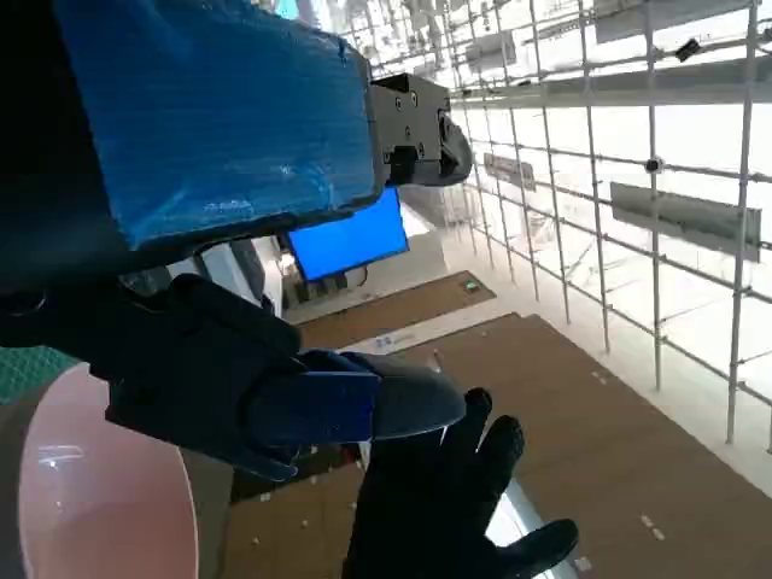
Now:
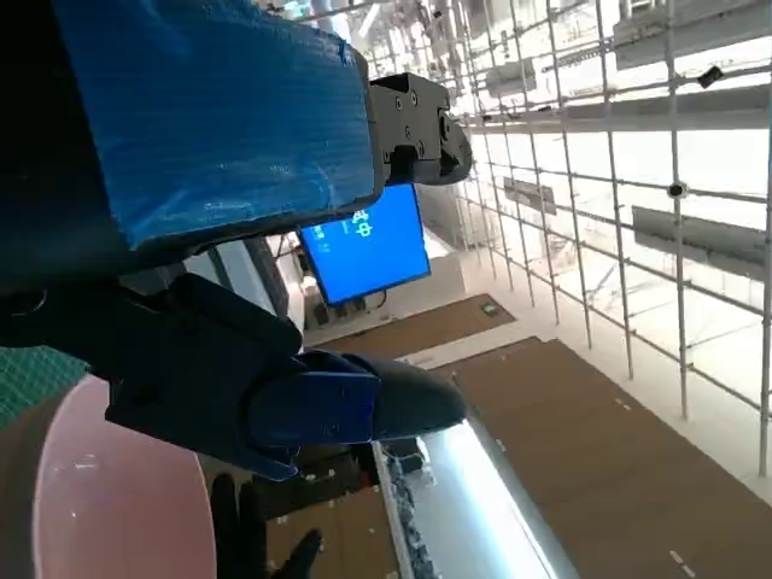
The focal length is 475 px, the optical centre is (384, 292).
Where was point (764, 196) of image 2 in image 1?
[737, 170]
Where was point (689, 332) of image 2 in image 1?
[663, 306]
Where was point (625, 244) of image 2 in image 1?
[603, 220]
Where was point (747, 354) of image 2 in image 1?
[718, 326]
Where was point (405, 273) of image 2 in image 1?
[384, 249]
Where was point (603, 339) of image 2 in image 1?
[581, 314]
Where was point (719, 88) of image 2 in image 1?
[697, 62]
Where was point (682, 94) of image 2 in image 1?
[660, 68]
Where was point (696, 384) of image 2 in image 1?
[669, 356]
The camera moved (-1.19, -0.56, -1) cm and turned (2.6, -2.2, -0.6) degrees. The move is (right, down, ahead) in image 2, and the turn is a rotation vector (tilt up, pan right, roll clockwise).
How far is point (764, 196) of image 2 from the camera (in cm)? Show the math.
Same point in image 1: (737, 170)
Lens distortion: small
Without the rotation = (737, 170) rotated by (-2.6, 2.2, 0.6) degrees = (763, 193)
Parallax in y = 193 - 196 = -3 px, too small to triangulate
Depth by eye: about 225.2 cm
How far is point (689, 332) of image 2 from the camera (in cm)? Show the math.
Same point in image 1: (663, 306)
Lens distortion: small
Without the rotation = (663, 306) rotated by (-2.6, 2.2, 0.6) degrees = (689, 331)
Parallax in y = 331 - 332 = -1 px, too small to triangulate
Depth by eye: about 304.2 cm
